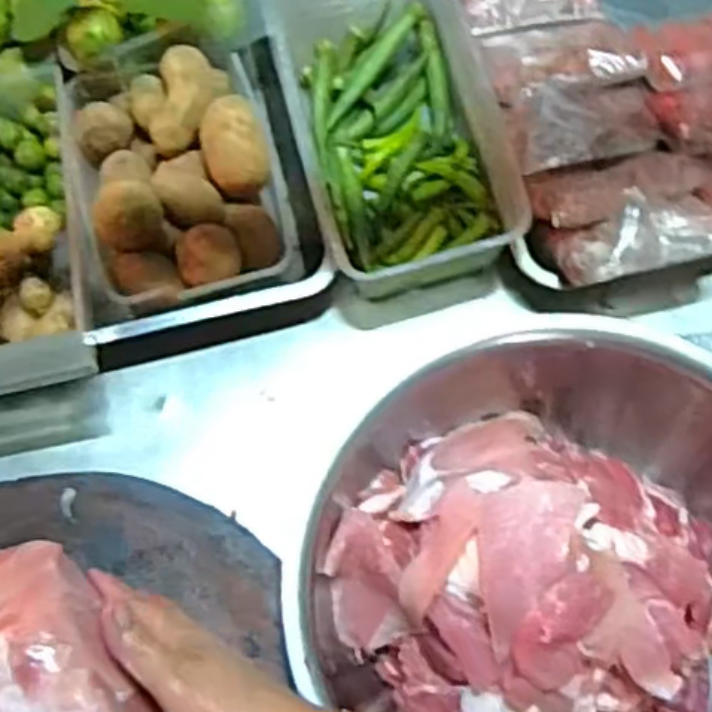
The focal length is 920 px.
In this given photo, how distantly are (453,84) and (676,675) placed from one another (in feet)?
1.646

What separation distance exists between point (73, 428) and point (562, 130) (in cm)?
46.6

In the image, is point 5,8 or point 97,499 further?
point 5,8

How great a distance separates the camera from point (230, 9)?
0.783m

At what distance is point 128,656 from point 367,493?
263mm

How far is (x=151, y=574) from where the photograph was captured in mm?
624

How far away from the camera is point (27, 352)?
660mm

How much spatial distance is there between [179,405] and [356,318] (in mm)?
169

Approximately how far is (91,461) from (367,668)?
27.6 cm

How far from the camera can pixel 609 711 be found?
2.060ft

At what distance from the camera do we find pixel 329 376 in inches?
30.32

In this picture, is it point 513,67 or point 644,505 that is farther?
point 513,67

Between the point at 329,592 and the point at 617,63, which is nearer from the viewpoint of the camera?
the point at 329,592

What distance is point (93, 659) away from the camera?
45.5 cm

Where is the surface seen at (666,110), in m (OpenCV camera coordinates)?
(0.255, -0.201, 0.791)

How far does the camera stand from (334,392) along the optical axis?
0.766m

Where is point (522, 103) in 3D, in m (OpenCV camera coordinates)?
(0.136, -0.207, 0.788)

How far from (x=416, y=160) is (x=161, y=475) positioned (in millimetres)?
339

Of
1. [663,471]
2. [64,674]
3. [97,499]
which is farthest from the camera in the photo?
[663,471]

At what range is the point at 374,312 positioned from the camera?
2.639 ft

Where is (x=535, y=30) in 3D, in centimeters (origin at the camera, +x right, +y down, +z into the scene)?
(15.6, -28.4, 84.1)

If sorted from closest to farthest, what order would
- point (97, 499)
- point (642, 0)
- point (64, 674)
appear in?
point (64, 674) < point (97, 499) < point (642, 0)

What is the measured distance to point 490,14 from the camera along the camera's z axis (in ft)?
2.745
